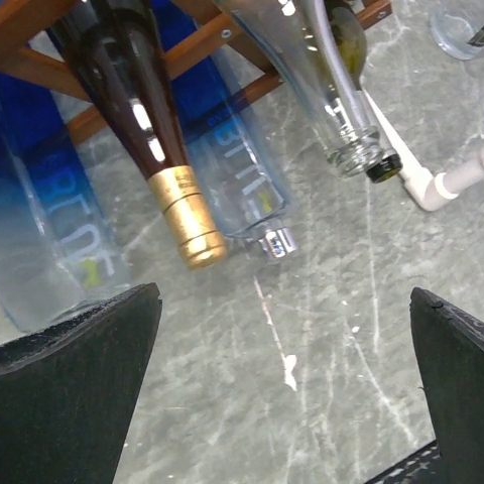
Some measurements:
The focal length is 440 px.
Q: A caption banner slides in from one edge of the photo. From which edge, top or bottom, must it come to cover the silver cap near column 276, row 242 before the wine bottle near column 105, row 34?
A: bottom
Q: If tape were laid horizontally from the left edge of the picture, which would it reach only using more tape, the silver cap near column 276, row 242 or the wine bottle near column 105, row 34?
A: the silver cap
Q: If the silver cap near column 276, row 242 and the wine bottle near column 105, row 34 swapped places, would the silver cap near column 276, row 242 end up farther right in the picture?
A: no
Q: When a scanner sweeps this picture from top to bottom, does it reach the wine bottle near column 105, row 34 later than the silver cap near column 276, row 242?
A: no
